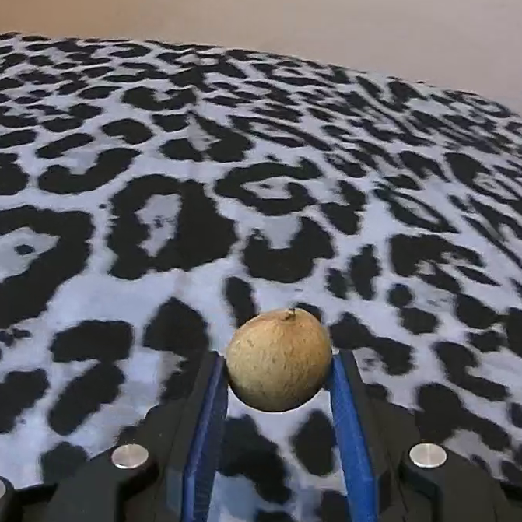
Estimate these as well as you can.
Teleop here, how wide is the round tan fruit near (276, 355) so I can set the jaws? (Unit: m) Approximately 0.027 m.
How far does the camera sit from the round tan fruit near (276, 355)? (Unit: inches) Approximately 4.4 in.
